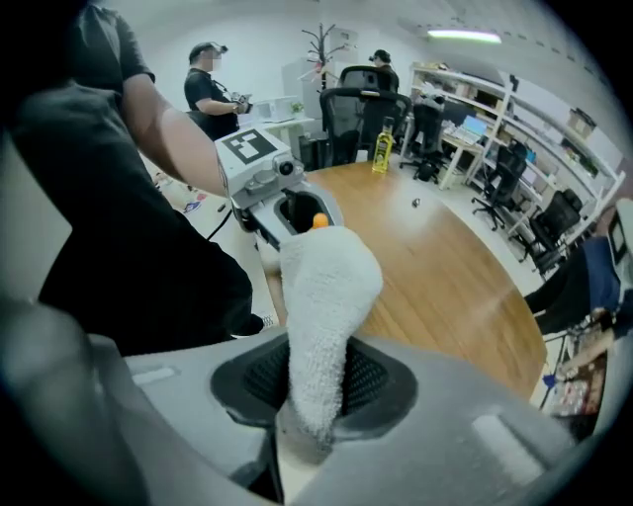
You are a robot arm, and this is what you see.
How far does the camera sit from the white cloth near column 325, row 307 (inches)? 2.9 in.
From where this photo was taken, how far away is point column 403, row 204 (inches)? 16.3 in.
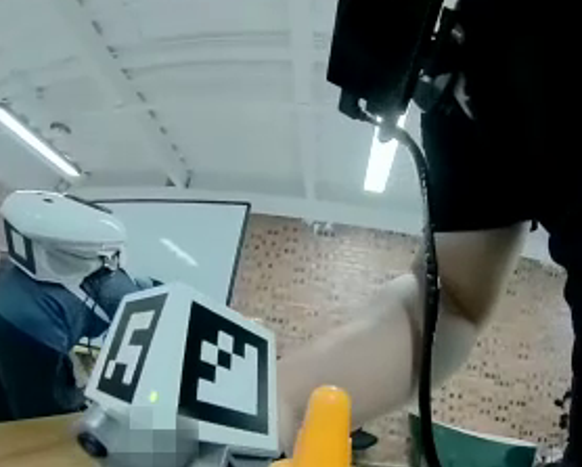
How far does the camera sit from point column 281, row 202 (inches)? 149.5 in.
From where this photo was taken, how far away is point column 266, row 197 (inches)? 151.4 in.
